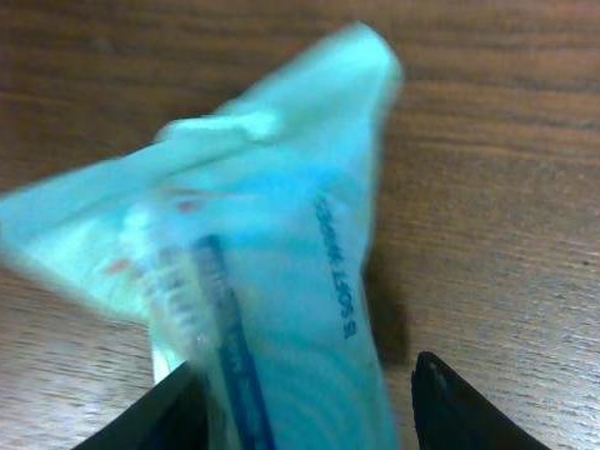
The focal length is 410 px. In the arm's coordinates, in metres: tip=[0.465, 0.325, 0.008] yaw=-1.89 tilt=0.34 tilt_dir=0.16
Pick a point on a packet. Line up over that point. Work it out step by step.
Packet: pixel (200, 235)
Where the gripper would land: (311, 372)
Gap right in the picture ~ -0.022 m
Gap up in the picture ~ 0.034 m
Picture right, in the arm's axes = (cos(yaw), sin(yaw)) = (cos(-1.89), sin(-1.89)) = (-0.314, -0.949)
Picture up, in the arm's axes = (-sin(yaw), cos(yaw)) = (0.949, -0.314)
Move = gap right * picture right + gap up * picture up = -0.022 * (-0.314, -0.949) + 0.034 * (0.949, -0.314) = (0.039, 0.010) m
Goal = tip + move = (0.465, 0.325) + (0.039, 0.010) = (0.504, 0.335) m
Distance to move = sqrt(0.039**2 + 0.010**2) = 0.040 m
Lined up before moving (within 0.02 m)? 0.040 >= 0.02, so no
